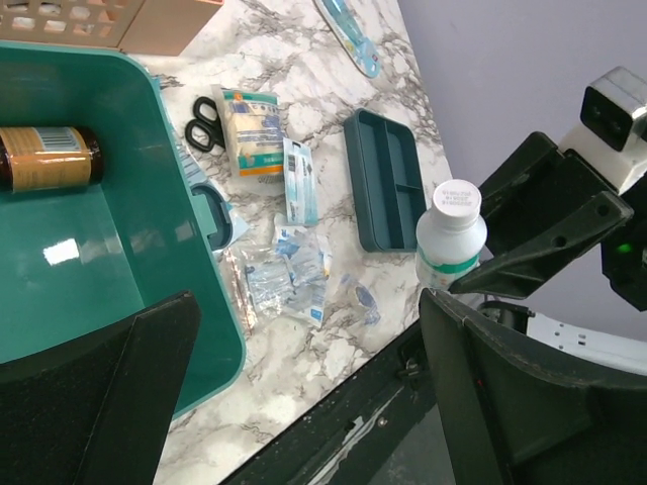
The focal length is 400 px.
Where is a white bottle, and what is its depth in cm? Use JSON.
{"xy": [452, 229], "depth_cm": 24.6}
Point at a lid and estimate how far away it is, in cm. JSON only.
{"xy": [457, 197], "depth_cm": 23.8}
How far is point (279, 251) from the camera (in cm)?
42.2
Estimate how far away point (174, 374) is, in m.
0.12
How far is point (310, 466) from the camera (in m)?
0.43
